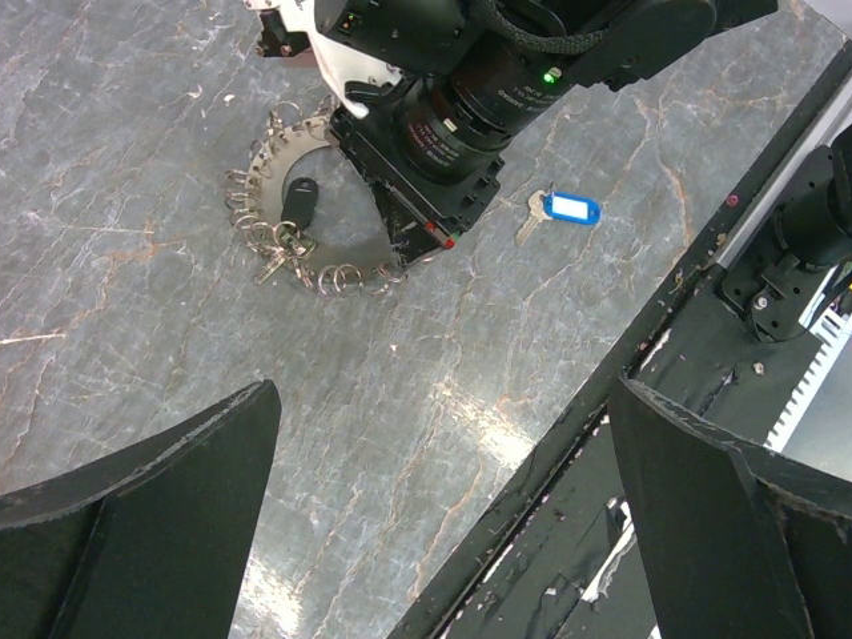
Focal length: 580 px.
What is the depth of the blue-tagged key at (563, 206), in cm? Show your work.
Actual size ≈ 4.7 cm
Edge pixels: (544, 203), (599, 213)
Size in pixels = √((599 − 544)² + (213 − 203)²) = 56 px
Distance = focal length × actual size / size in pixels = 580 × 4.7 / 56 = 48.7 cm
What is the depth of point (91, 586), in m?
0.07
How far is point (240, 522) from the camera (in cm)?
12.0
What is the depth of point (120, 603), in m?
0.08
